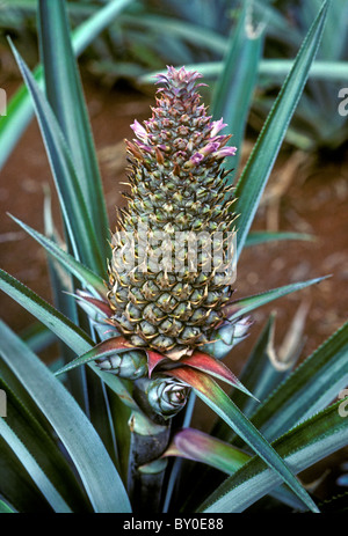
the unripe green pineapple seen at (173, 227) size along longest axis (cm)	17.1
the unripe green pineapple seen at (173, 227) est. width (cm)	6.6
the thick stalk width (real) (cm)	2.1
measured depth of the long pointed leaf seen at (65, 177) (cm)	58.4
